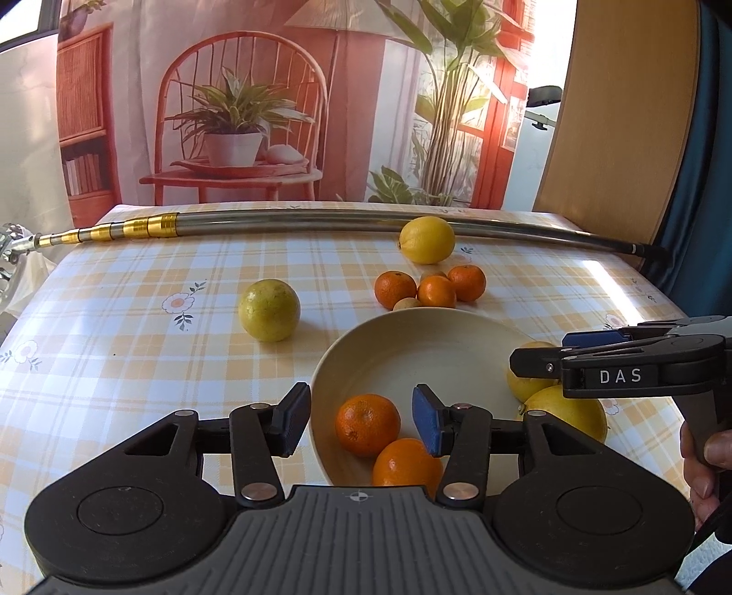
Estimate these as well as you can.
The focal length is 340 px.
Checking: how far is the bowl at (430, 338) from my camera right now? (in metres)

I'd say 0.263 metres.

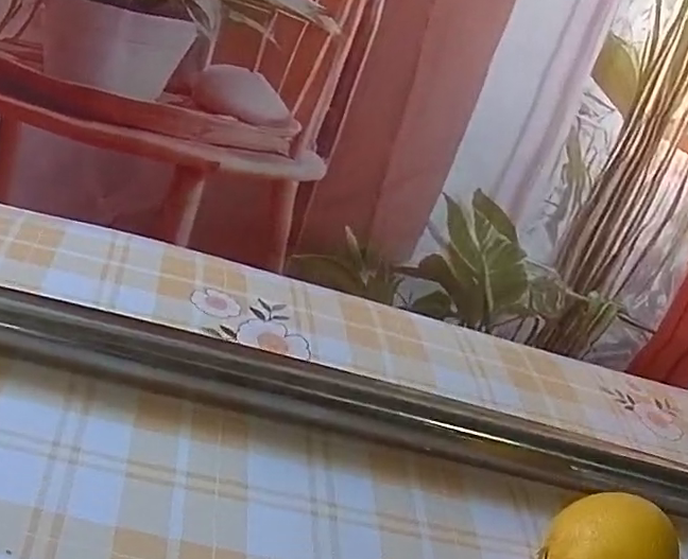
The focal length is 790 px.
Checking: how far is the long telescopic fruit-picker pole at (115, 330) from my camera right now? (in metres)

I'd say 0.317 metres.

